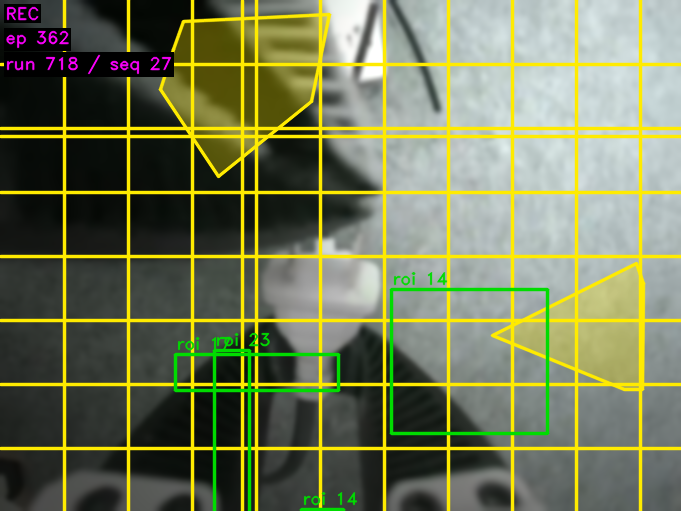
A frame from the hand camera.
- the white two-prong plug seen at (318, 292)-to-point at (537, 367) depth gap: 240 millimeters
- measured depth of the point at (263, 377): 113 millimeters
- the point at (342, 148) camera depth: 81 millimeters
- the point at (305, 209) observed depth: 85 millimeters
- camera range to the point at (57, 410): 239 millimeters
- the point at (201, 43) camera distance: 67 millimeters
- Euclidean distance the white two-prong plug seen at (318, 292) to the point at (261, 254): 160 millimeters
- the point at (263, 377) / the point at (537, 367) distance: 305 millimeters
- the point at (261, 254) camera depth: 277 millimeters
